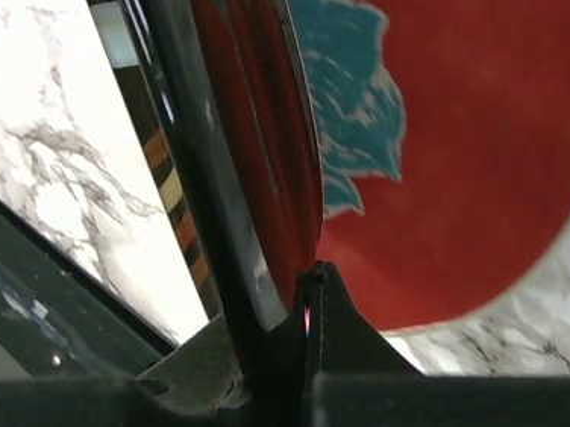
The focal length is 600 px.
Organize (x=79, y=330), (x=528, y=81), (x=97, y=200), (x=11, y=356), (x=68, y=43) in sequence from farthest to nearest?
(x=11, y=356) → (x=79, y=330) → (x=97, y=200) → (x=68, y=43) → (x=528, y=81)

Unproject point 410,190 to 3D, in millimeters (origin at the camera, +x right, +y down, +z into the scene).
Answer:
(52, -10, 243)

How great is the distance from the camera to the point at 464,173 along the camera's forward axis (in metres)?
0.230

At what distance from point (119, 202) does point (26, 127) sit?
9.9 cm

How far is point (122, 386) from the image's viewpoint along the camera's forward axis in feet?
0.125

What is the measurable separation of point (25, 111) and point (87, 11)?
103 mm

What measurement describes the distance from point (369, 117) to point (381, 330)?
0.327ft

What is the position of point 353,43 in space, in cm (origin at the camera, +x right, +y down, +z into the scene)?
(2.8, -6.9, 23.7)

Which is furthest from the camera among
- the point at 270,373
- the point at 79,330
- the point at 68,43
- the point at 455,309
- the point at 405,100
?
the point at 79,330

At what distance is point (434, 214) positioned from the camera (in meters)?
0.242

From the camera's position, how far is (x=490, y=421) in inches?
1.27

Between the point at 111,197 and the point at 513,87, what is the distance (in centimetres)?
26.0

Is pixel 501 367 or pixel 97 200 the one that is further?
pixel 97 200

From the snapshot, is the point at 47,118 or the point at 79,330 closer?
the point at 47,118

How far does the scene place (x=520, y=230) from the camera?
228mm

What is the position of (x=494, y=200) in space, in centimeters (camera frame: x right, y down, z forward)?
(8.2, -0.5, 22.8)

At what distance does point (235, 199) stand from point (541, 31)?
16.2 cm

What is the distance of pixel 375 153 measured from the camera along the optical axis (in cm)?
24.6

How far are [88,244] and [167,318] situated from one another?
8.0 centimetres

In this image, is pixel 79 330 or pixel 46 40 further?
pixel 79 330

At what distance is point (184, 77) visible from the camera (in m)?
0.075

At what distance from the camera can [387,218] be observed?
0.253 meters

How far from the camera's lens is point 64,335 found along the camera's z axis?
1.527 ft
